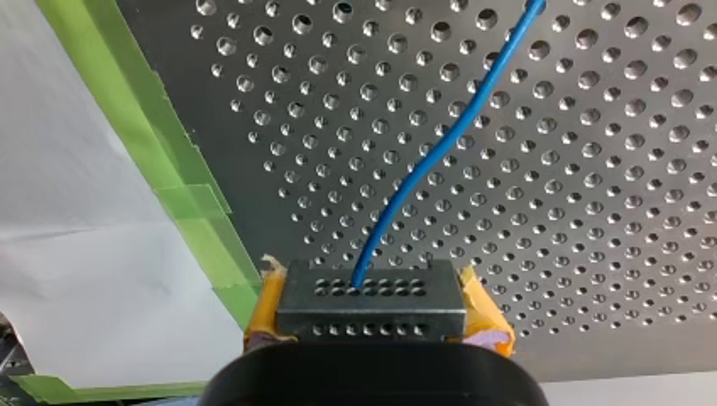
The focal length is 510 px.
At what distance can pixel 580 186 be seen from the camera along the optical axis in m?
0.28

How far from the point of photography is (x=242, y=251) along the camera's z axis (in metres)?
0.35

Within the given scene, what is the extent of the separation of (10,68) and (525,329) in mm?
358

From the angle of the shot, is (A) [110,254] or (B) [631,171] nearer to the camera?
(B) [631,171]

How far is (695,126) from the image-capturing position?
24.8 cm

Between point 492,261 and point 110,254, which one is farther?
point 110,254

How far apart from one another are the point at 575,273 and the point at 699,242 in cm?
6.9

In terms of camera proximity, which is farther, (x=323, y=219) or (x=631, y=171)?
(x=323, y=219)

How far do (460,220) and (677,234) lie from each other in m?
0.12

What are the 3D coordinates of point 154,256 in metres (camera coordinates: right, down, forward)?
(-0.146, 0.028, 0.363)

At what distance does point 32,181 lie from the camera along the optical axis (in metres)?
0.33

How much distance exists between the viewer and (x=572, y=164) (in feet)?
0.90

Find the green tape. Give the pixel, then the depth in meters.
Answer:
(195, 203), 0.321 meters

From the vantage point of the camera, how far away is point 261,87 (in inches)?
10.24

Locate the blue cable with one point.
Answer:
(435, 153)

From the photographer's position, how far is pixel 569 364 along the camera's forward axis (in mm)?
392

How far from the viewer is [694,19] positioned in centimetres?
21.5

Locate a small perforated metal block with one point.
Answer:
(372,308)

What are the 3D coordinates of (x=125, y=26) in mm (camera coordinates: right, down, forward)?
(-113, -92, 246)

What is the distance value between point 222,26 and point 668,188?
24.4 cm
